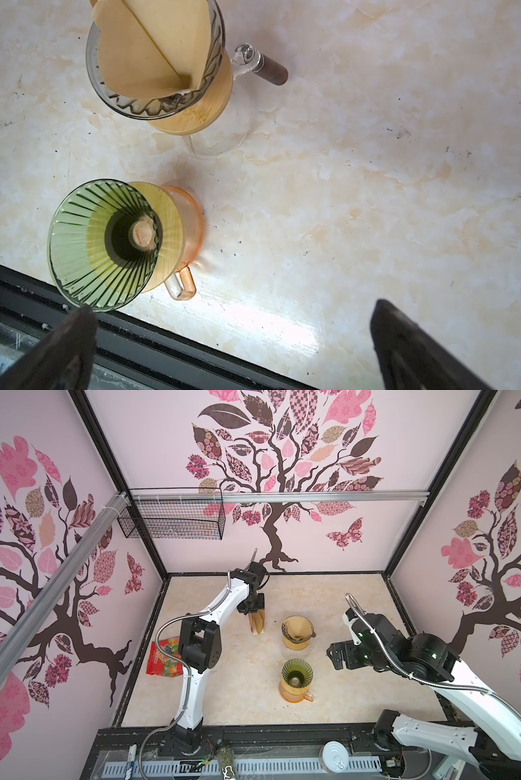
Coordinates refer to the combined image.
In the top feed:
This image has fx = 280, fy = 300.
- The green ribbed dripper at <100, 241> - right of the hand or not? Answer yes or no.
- no
